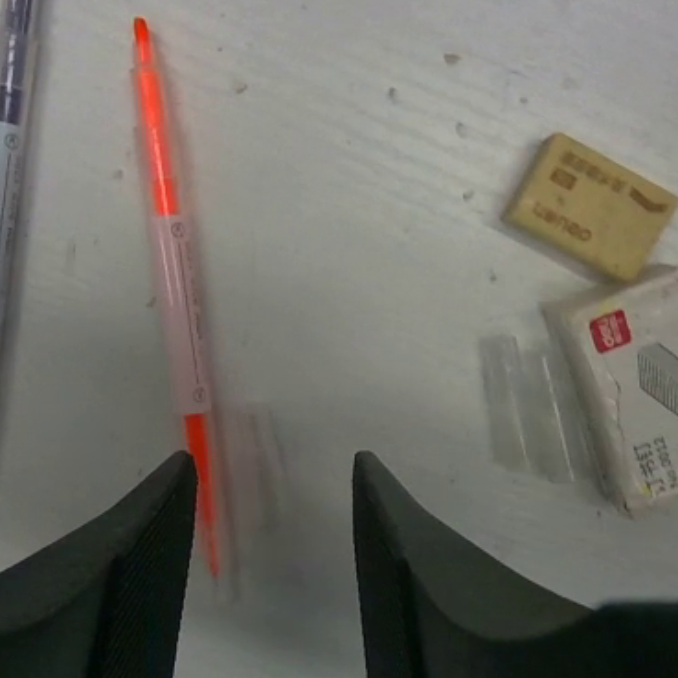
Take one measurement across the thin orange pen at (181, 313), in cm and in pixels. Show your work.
Physical size: about 13.6 cm
Edges: (136, 19), (220, 567)
Size in pixels = sqrt((220 - 136)^2 + (567 - 19)^2) = 554 px
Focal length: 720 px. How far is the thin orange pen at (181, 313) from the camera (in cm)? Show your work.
Distance = focal length * physical size / size in pixels = 720 * 13.6 / 554 = 17.7 cm
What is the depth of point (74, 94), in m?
0.171
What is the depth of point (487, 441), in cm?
18.2
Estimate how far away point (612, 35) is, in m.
0.164
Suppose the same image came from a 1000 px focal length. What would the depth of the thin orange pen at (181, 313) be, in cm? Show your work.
Distance = focal length * physical size / size in pixels = 1000 * 13.6 / 554 = 24.5 cm
